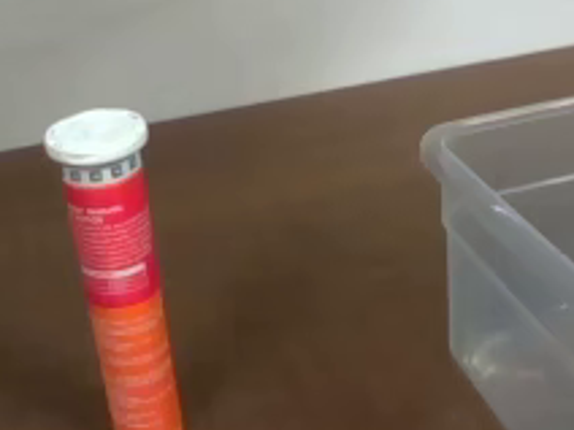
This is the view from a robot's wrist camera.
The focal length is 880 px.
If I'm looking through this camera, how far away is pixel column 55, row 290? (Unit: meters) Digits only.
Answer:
0.451
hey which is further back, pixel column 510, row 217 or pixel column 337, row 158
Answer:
pixel column 337, row 158
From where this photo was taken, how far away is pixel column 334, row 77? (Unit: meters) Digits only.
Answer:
0.655
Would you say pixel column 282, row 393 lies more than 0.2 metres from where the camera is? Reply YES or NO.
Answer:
YES
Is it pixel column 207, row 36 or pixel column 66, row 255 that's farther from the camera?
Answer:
pixel column 207, row 36
